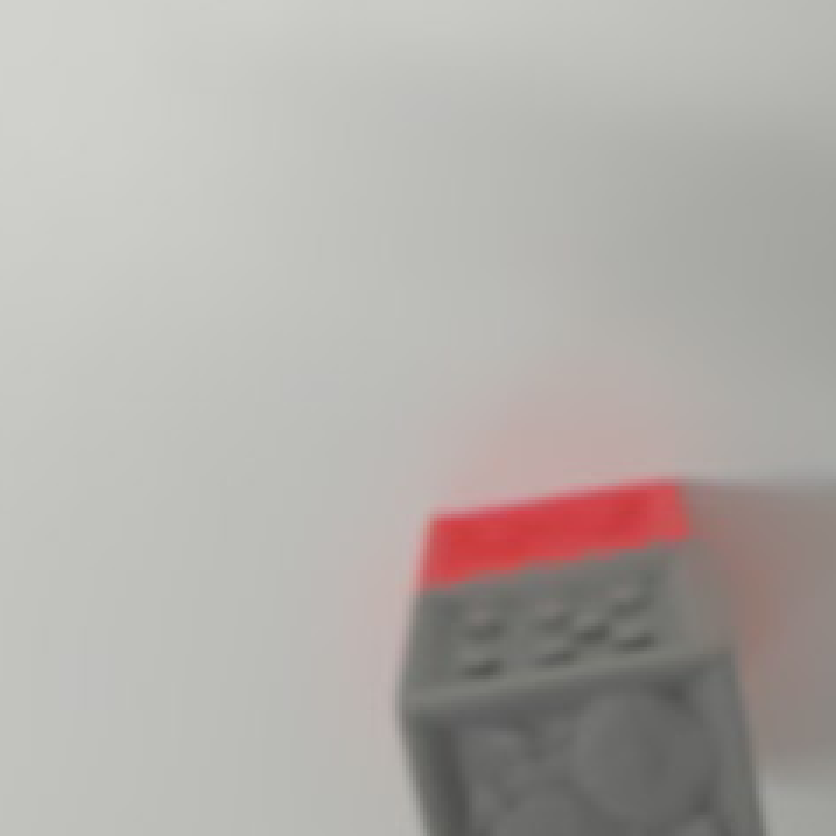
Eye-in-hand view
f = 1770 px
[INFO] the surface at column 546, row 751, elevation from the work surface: 10.1 cm
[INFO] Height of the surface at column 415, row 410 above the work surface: 0.0 cm
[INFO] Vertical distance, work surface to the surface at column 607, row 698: 10.2 cm
